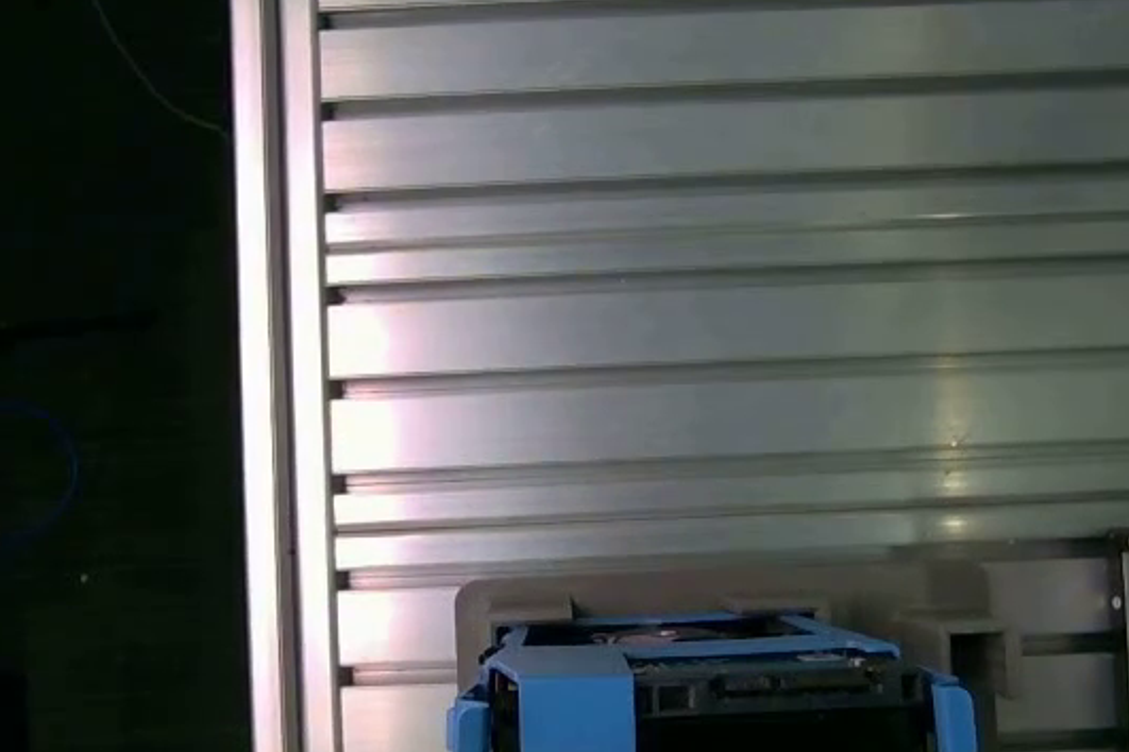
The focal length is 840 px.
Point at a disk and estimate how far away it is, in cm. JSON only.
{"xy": [730, 702], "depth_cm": 19.3}
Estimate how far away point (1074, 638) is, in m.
0.349
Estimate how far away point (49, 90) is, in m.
1.191
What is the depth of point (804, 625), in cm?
27.9
